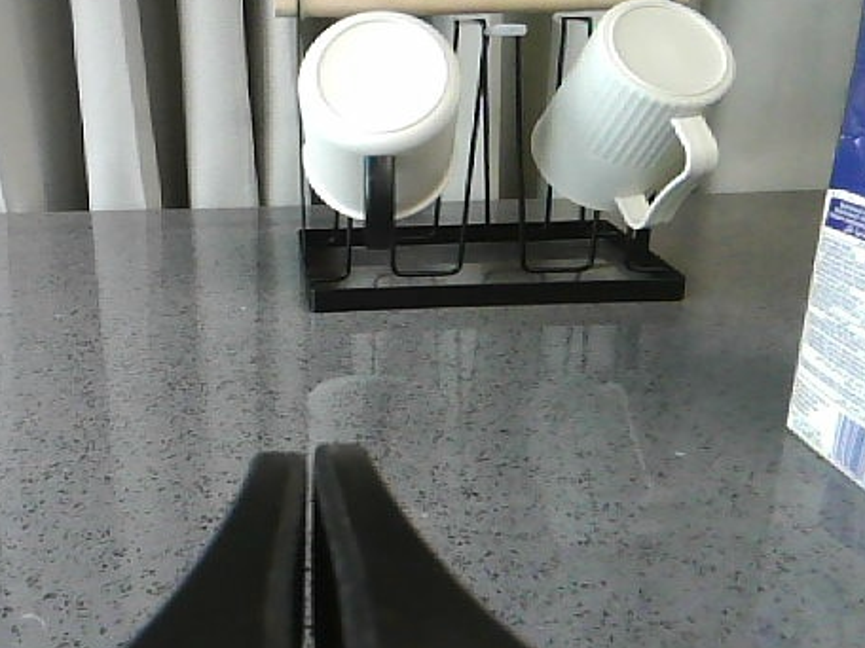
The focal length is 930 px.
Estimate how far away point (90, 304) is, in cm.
56.1
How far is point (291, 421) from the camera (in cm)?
41.9
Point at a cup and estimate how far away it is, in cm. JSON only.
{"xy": [653, 65], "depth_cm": 48.6}
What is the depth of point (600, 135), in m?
0.505
